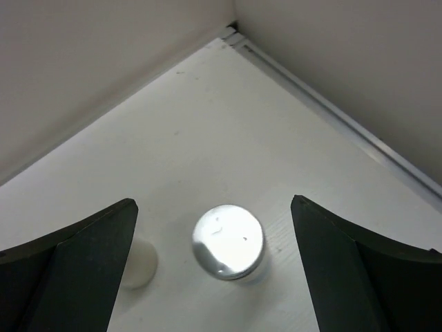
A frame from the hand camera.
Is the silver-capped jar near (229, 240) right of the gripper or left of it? Right, that's it.
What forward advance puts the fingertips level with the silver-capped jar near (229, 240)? Estimated 12 mm.
